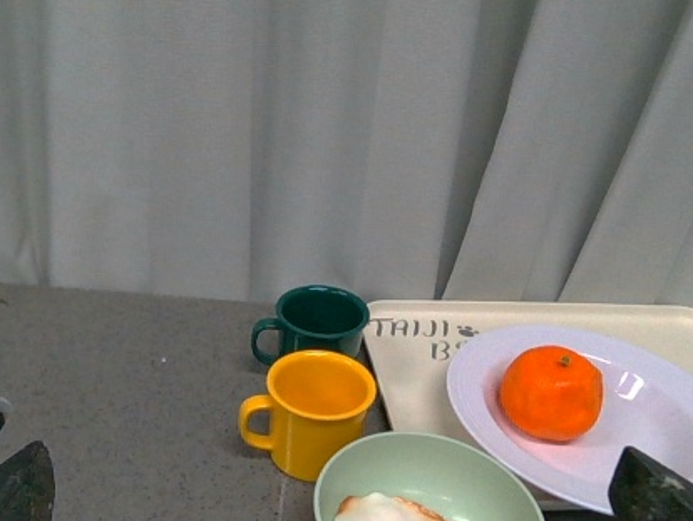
side shift to align with the orange: 8 inches right
approach-axis distance from the jaw tips to the orange: 13 inches
